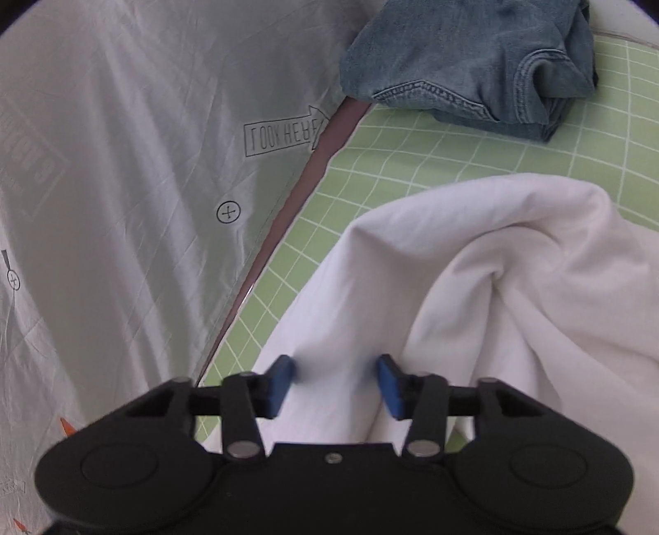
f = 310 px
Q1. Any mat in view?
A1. Yes.

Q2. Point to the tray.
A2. Can't see any tray.

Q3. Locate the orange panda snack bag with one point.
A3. No orange panda snack bag in view.

